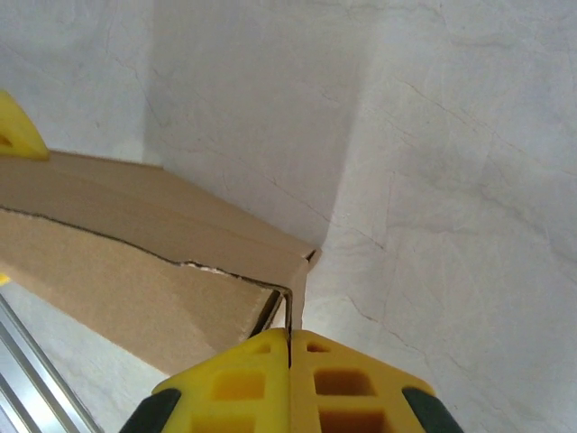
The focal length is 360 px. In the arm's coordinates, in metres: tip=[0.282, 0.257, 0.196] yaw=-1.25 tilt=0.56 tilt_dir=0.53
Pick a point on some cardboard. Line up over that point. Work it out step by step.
Cardboard: pixel (173, 284)
Going straight down, the gripper lands at: (319, 283)
Gap right in the image ~ -0.047 m
Gap up in the image ~ 0.015 m
Image right, in the arm's axes = (cos(yaw), sin(yaw)) = (cos(-1.25), sin(-1.25)) = (0.315, -0.949)
Image up, in the arm's axes = (-sin(yaw), cos(yaw)) = (0.949, 0.315)
Move = gap right * image right + gap up * image up = -0.047 * (0.315, -0.949) + 0.015 * (0.949, 0.315) = (-0.001, 0.049) m
Target = tip + move = (0.282, 0.257) + (-0.001, 0.049) = (0.281, 0.306) m
Length of the move = sqrt((-0.001)**2 + 0.049**2) = 0.049 m
Lined up before moving (within 0.02 m)? 0.049 >= 0.02, so no
